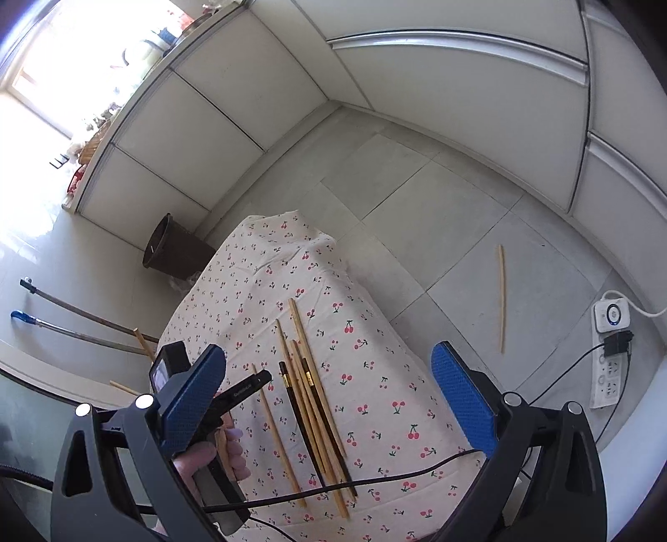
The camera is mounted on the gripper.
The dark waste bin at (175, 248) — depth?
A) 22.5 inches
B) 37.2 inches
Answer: B
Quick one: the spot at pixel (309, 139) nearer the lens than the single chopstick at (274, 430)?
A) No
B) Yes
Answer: A
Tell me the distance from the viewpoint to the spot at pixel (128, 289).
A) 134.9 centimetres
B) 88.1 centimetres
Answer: B
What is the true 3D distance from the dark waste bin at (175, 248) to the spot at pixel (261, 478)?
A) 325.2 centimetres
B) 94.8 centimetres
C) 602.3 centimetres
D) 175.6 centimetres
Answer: B
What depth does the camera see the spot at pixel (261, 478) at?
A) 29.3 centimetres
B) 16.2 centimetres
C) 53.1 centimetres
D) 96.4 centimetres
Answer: A
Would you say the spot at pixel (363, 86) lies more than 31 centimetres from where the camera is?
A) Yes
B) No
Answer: A
